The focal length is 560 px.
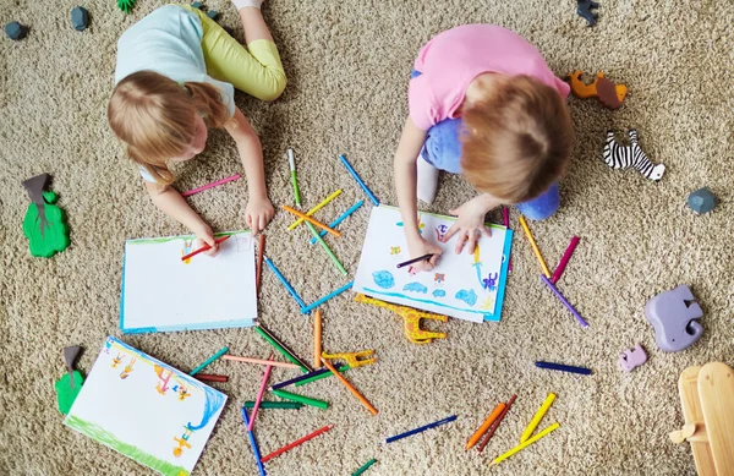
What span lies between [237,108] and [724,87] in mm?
892

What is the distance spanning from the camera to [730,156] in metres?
1.01

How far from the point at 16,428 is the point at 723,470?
1.19 meters

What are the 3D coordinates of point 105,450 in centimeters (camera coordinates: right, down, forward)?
(-46, 37, 99)

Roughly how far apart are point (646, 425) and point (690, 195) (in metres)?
0.41

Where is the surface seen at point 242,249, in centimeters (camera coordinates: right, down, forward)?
(-23, 2, 103)

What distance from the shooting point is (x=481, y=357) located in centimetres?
98

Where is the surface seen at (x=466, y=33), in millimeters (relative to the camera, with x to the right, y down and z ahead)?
(145, -298, 822)

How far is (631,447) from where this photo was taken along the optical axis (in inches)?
37.7

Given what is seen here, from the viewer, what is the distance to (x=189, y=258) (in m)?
1.02

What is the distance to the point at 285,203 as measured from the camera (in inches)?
40.8

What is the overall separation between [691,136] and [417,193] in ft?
1.66

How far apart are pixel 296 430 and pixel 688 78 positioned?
95 cm

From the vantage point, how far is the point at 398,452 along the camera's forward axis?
97cm

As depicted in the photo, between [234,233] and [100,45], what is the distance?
1.54ft

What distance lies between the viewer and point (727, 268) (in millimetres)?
988

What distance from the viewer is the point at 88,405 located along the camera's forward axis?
0.99 meters

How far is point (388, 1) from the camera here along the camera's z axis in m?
1.08
